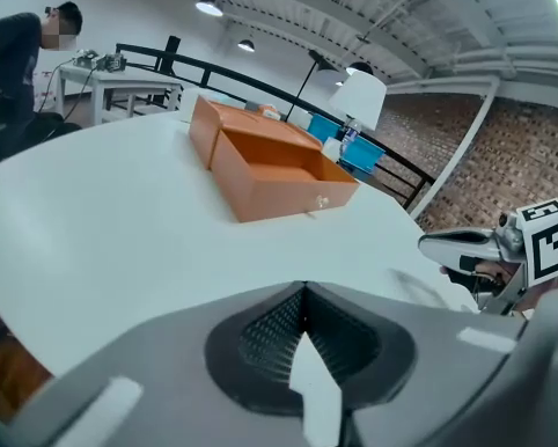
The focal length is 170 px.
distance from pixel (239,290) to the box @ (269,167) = 237 mm
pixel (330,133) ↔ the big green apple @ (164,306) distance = not in this picture
